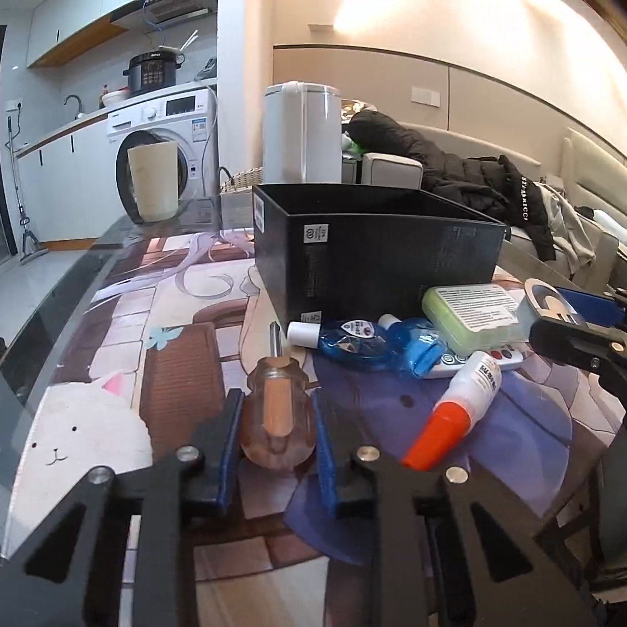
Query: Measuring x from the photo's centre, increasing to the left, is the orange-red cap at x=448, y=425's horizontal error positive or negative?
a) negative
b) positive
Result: a
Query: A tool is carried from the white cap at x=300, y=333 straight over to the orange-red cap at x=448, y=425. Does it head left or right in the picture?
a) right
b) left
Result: a
